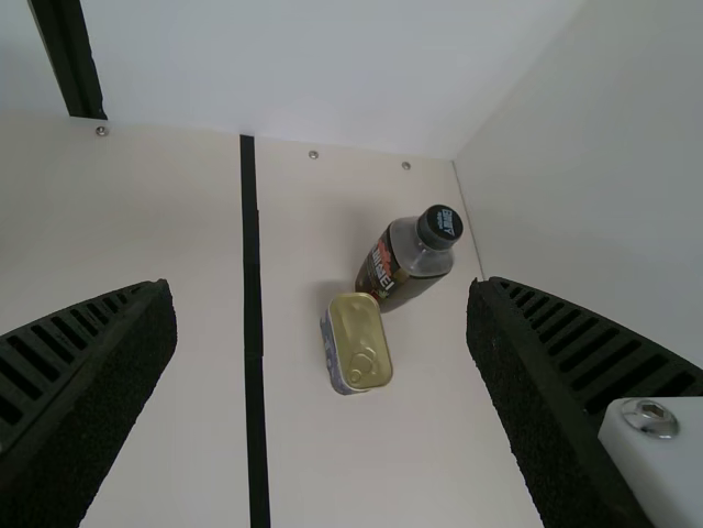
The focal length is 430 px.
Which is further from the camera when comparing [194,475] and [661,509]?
[194,475]

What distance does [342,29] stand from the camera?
1.464 ft

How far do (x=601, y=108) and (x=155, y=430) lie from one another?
1.728ft

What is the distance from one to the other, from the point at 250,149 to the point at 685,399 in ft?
1.818

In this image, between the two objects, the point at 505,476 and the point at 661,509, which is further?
the point at 505,476

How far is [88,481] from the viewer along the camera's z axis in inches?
2.93

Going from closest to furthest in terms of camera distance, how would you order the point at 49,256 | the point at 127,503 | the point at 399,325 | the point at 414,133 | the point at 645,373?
1. the point at 645,373
2. the point at 127,503
3. the point at 49,256
4. the point at 399,325
5. the point at 414,133

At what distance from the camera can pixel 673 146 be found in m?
0.360

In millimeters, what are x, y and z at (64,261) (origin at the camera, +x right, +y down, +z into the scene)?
(-288, -2, 428)

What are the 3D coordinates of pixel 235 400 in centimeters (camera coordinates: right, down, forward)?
(-11.4, 13.4, 42.1)

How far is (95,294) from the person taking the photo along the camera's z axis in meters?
0.423

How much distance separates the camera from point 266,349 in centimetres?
45.3

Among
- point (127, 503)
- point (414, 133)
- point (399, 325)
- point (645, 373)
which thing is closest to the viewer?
point (645, 373)

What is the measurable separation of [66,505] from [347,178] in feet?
1.788

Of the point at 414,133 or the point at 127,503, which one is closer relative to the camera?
the point at 127,503

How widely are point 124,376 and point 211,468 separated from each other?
1.156ft

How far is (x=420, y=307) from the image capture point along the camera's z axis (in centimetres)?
53.7

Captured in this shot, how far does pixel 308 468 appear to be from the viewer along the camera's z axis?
416 mm

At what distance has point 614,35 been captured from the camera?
16.25 inches

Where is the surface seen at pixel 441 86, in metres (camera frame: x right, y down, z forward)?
(0.110, -0.220, 0.535)

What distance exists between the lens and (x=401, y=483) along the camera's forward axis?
437 mm

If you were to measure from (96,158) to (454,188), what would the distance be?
1.551 feet

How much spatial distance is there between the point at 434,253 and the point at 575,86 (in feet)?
0.816
